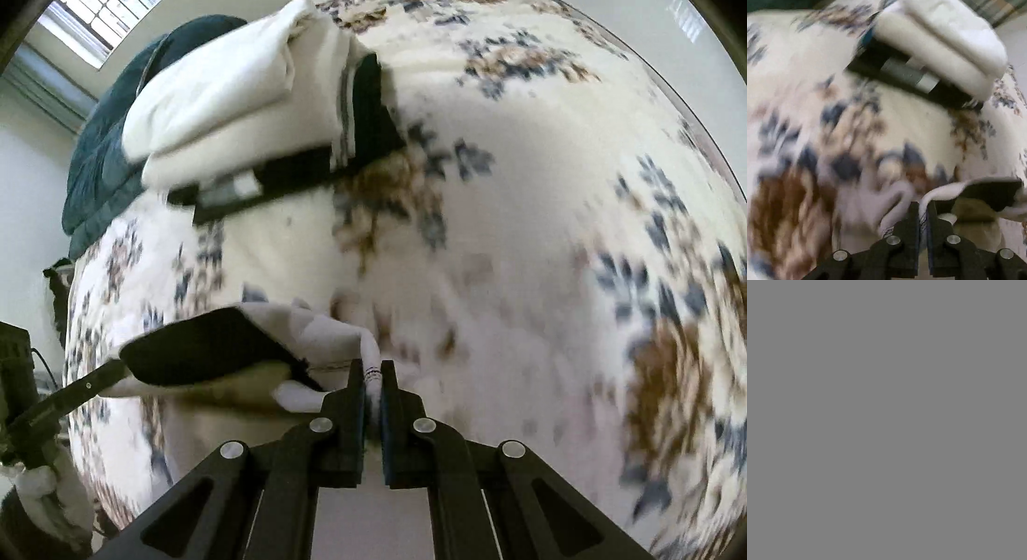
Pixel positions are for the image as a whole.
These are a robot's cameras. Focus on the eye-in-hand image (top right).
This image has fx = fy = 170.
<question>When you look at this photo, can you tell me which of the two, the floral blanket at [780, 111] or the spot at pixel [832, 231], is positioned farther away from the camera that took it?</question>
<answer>It would be the floral blanket at [780, 111].</answer>
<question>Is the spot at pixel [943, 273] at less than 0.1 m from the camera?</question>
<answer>yes</answer>
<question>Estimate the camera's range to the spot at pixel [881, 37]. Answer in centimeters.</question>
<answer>24.2 cm or so.</answer>
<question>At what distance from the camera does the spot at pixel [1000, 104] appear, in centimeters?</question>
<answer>Its depth is about 51.3 cm.</answer>
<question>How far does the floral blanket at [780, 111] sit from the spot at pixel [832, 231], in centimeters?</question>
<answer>It comes to 19.4 cm.</answer>
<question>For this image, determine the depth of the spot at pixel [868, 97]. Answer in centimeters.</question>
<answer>Approximately 30.9 cm.</answer>
